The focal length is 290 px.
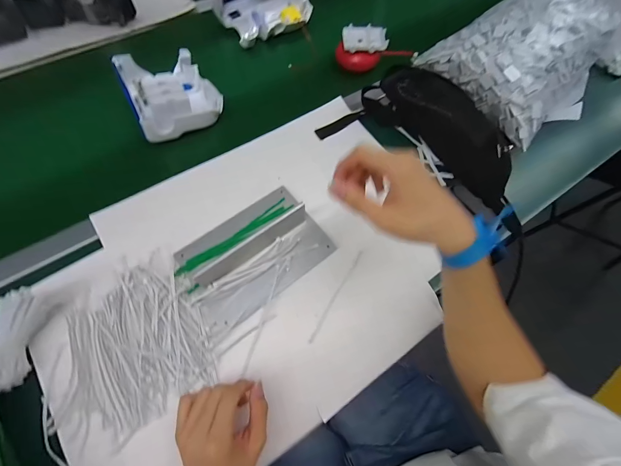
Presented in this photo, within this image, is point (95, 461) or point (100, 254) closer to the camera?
point (95, 461)

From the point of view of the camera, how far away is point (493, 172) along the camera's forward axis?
46.5 cm

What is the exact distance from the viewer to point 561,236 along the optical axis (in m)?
1.106

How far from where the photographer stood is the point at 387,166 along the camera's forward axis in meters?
0.268

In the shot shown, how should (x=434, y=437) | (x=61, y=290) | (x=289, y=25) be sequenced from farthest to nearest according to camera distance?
(x=289, y=25)
(x=434, y=437)
(x=61, y=290)

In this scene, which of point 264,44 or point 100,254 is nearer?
point 100,254

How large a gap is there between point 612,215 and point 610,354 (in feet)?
1.827

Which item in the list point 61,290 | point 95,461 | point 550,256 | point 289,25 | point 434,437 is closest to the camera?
point 95,461

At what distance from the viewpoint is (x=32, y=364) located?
359 millimetres

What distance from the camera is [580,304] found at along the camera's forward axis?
3.661 ft

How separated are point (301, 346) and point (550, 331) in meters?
1.390

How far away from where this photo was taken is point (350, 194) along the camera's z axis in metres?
0.278

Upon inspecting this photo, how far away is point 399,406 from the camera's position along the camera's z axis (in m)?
0.447

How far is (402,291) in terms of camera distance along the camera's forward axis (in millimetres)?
421

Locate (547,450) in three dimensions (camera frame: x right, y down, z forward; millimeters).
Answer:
(205, 188, 247)

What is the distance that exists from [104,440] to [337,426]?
0.325 meters

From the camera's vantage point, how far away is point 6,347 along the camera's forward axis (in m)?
0.333

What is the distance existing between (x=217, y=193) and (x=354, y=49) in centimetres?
38.7

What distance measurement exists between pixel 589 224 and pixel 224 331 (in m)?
1.521

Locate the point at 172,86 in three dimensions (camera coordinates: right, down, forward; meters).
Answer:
(-0.237, -0.251, 0.489)

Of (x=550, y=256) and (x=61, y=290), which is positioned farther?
(x=550, y=256)

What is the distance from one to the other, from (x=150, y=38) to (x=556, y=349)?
1.832m

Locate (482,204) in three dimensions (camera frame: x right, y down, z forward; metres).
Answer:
(0.285, -0.048, 0.472)
